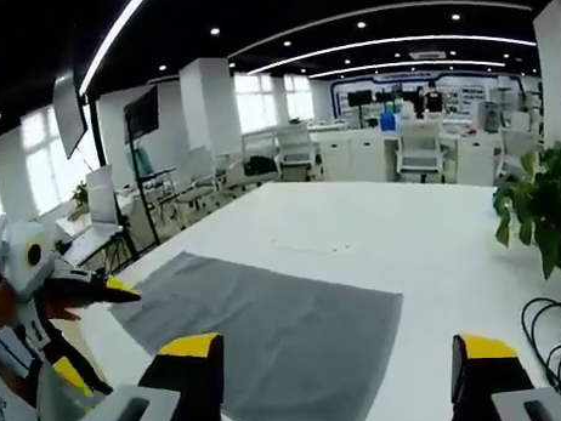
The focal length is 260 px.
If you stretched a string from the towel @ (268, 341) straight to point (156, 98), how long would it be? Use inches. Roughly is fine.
The distance is about 79 inches.
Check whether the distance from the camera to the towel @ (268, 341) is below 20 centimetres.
no
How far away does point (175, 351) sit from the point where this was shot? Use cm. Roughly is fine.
Looks like 8 centimetres.
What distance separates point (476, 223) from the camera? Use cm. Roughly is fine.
It's roughly 59 centimetres from the lens.
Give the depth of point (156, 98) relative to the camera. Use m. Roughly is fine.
Around 1.75 metres.
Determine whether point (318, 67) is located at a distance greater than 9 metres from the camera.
no
